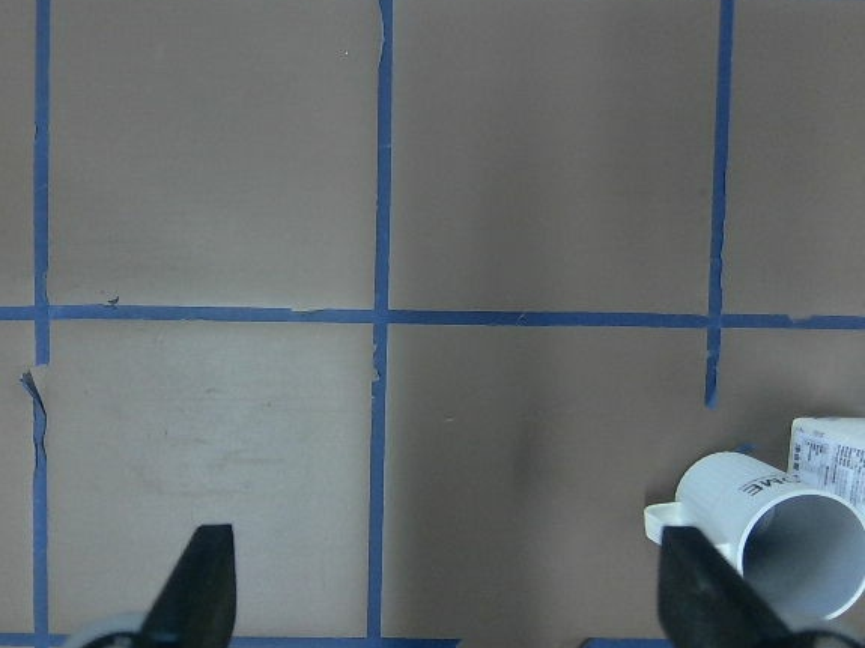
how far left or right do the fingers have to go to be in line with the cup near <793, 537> Right 25.9 cm
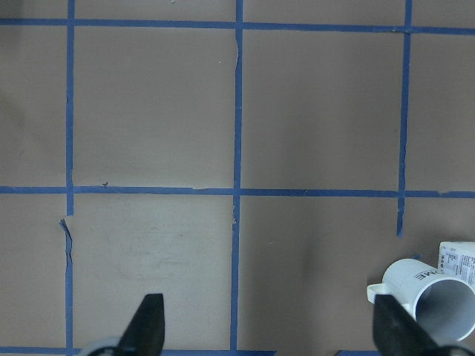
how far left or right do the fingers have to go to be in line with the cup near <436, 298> Right 25.9 cm
